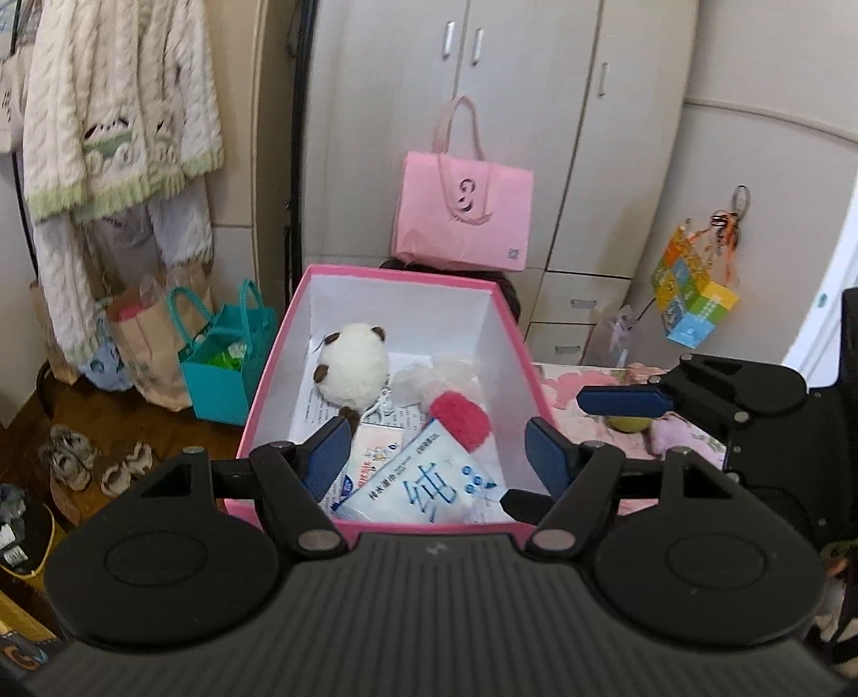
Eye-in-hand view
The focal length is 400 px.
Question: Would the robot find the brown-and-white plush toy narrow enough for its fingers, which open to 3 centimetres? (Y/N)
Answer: N.

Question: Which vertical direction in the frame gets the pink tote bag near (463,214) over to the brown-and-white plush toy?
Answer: Down.

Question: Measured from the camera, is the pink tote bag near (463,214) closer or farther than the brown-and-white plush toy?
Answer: Farther.

